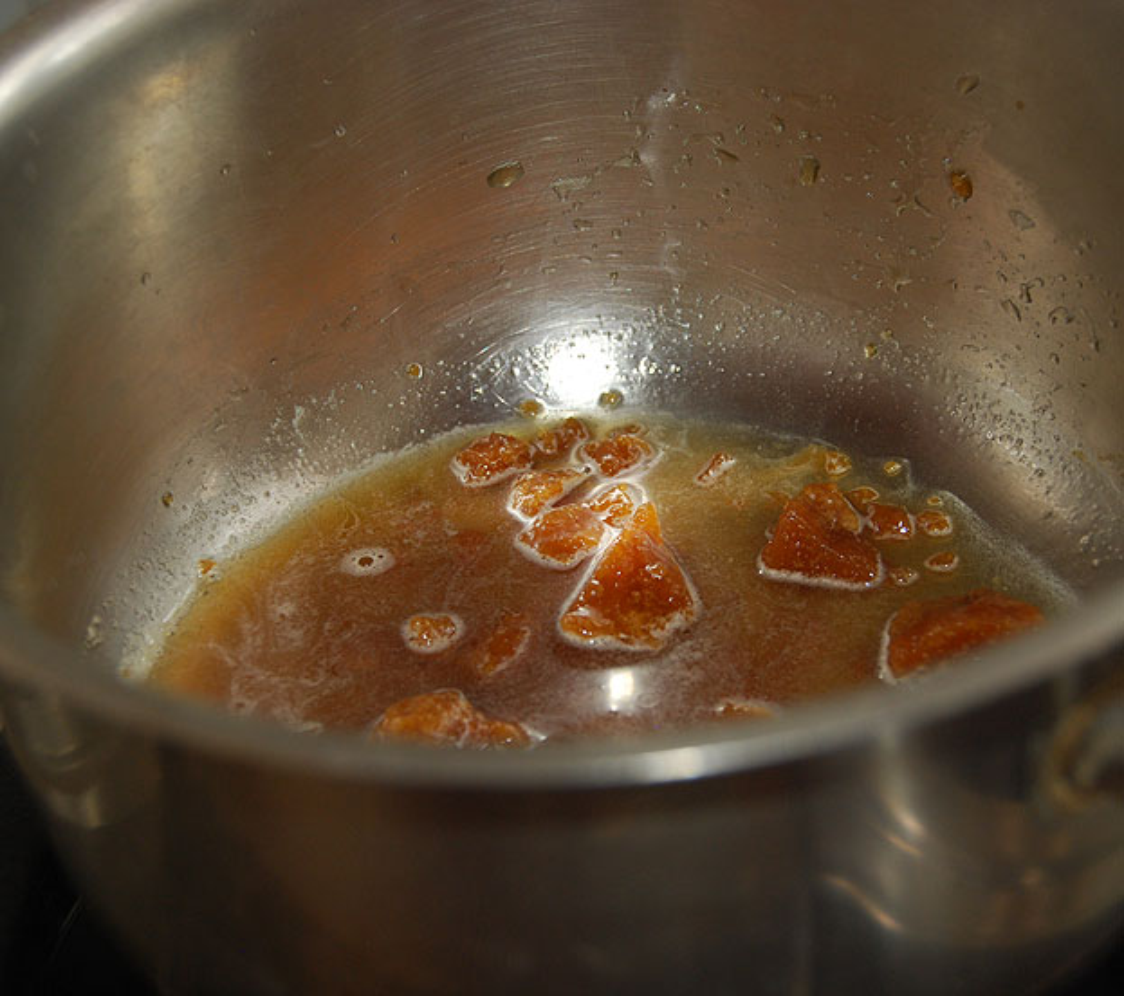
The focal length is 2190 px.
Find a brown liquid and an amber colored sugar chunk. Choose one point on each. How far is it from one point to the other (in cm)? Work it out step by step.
Brown liquid: pixel (477, 576), depth ~ 35.7 cm
Amber colored sugar chunk: pixel (951, 628), depth ~ 32.6 cm
Gap in the image plane ~ 7.2 cm
Depth gap = 35.7 - 32.6 = 3.1 cm
Distance = sqrt(gap in the image plane**2 + depth gap**2) = sqrt(7.2**2 + 3.1**2) = 7.8 cm
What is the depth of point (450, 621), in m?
0.348
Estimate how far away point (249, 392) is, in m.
0.374
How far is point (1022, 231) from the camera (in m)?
0.364
